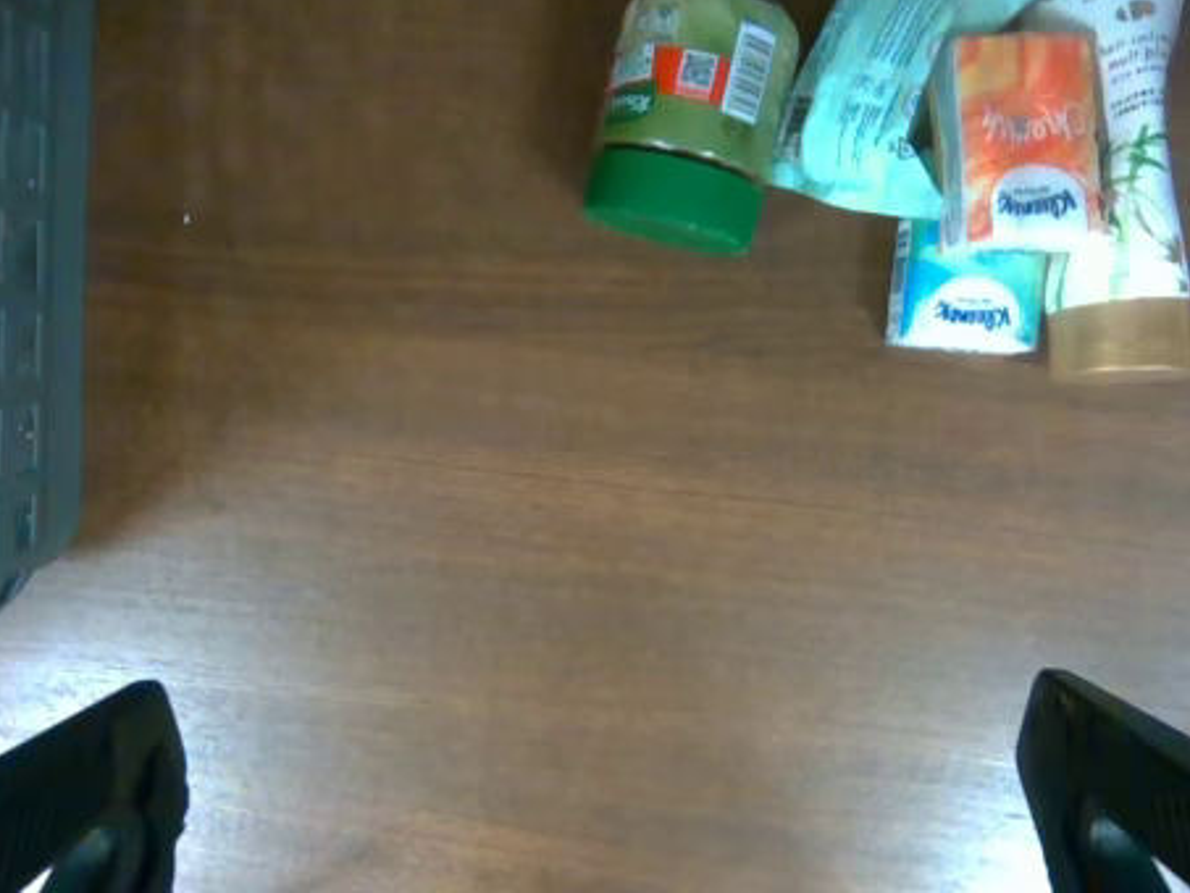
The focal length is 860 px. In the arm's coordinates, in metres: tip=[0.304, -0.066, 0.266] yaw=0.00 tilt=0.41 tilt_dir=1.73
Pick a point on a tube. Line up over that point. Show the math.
Tube: pixel (1125, 161)
Where the gripper would land: (649, 469)
Offset right in the image ≈ 0.171 m
Offset up in the image ≈ 0.119 m
Image right, in the arm's axes = (cos(yaw), sin(yaw)) = (cos(0.00), sin(0.00)) = (1.000, 0.000)
Image up, in the arm's axes = (-sin(yaw), cos(yaw)) = (0.000, 1.000)
Move = offset right × image right + offset up × image up = 0.171 × (1.000, 0.000) + 0.119 × (0.000, 1.000) = (0.171, 0.119) m
Target = tip + move = (0.304, -0.066) + (0.171, 0.119) = (0.475, 0.053) m
Length of the move = √(0.171² + 0.119²) = 0.208 m
Lined up already (within 0.02 m)? 0.208 ≥ 0.02, so no
